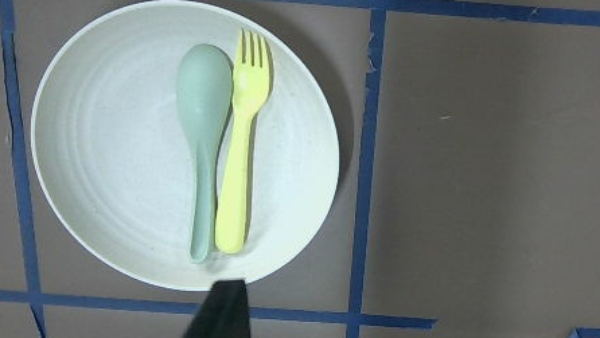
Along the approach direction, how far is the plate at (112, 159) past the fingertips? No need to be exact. Around 27 cm.
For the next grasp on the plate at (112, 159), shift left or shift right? Left.
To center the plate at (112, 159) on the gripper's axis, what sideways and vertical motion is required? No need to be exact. Left by 21 cm / down by 3 cm.
